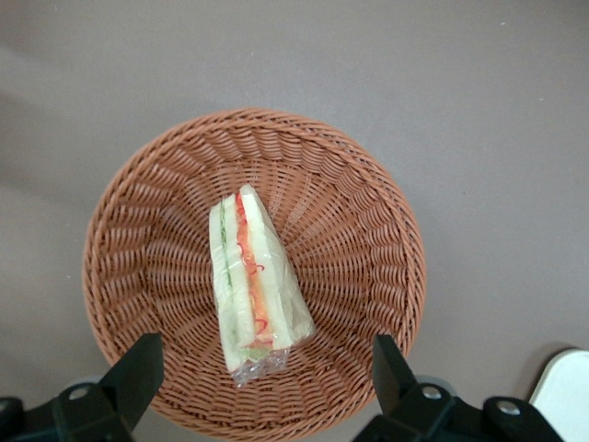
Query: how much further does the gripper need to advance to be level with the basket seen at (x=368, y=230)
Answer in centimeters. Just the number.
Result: 17.9
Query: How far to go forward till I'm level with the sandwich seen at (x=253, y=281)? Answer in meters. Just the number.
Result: 0.093
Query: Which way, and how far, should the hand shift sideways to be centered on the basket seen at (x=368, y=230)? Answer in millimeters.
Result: 81 to the right
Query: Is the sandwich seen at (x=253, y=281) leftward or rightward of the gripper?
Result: left
